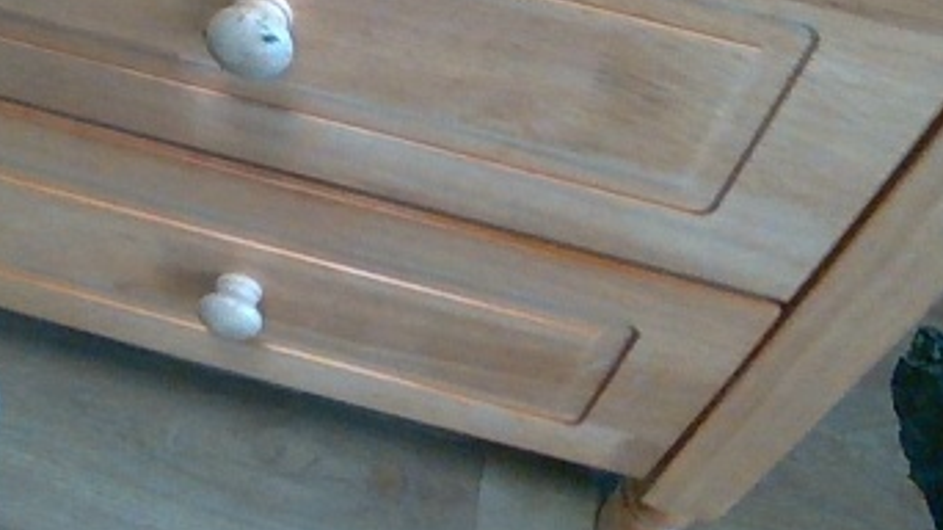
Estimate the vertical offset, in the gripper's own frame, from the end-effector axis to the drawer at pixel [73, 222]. Down 0.185m.
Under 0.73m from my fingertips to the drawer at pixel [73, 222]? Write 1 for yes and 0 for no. 1
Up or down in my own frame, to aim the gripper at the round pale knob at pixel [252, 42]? Down.
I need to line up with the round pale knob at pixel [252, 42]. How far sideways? Left 0.032m.
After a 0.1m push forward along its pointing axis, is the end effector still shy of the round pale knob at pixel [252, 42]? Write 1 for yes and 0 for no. 1
